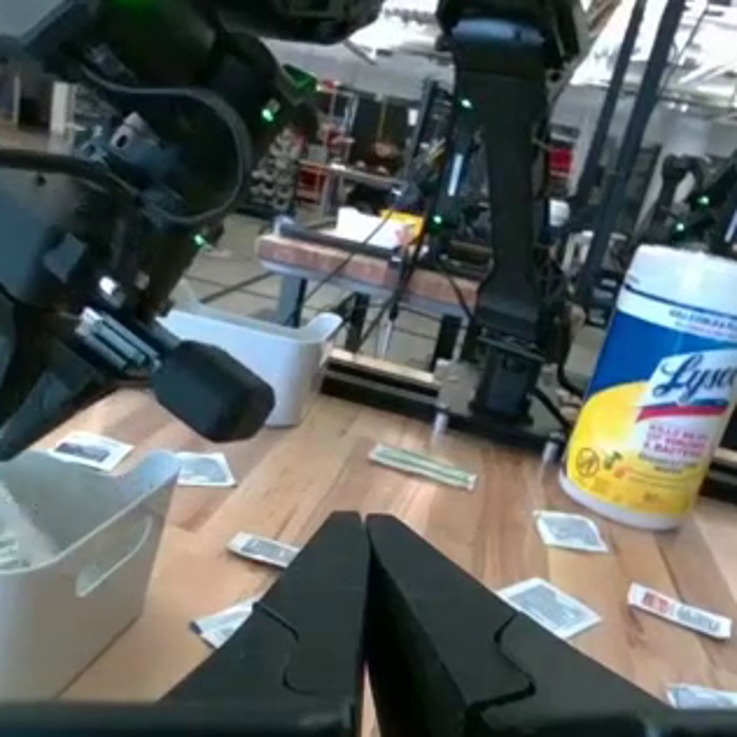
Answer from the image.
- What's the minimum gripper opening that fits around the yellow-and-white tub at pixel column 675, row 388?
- Close to 105 millimetres.
